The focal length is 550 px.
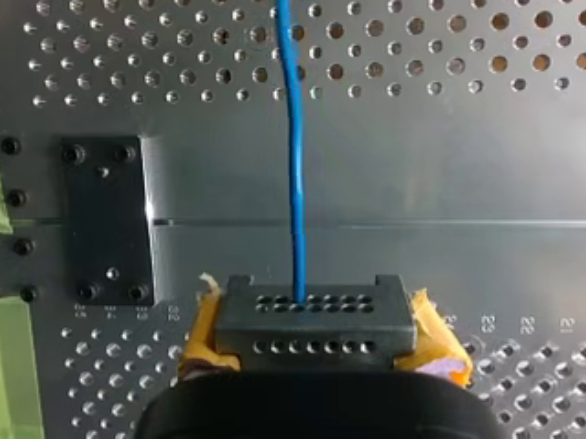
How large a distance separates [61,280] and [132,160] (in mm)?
91

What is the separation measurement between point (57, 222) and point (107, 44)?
0.353ft

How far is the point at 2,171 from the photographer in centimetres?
33.2

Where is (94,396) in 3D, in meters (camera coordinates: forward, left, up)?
(0.349, 0.125, -0.112)

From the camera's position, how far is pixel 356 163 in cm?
29.4

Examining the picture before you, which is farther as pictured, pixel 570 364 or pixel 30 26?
pixel 30 26

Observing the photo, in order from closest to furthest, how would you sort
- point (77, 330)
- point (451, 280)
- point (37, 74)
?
1. point (451, 280)
2. point (37, 74)
3. point (77, 330)

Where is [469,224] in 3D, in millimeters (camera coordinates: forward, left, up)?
(288, -93, -2)

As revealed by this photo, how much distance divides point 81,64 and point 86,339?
163 mm

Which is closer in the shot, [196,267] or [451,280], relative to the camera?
[451,280]

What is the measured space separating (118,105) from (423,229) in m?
0.182

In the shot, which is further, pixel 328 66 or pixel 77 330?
pixel 77 330

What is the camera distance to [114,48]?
307 millimetres

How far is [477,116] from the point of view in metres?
0.278

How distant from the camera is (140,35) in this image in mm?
303

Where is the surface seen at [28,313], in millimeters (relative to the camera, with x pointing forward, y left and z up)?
(346, 164, -59)

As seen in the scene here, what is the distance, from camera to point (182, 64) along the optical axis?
0.301 meters

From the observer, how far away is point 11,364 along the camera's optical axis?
1.167 feet

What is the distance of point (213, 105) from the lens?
0.991 feet

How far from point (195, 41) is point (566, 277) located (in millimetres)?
231

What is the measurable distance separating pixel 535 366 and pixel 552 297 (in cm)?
4.0

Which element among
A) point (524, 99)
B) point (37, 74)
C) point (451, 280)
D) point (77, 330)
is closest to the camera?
point (524, 99)

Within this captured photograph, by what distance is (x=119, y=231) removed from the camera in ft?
1.056
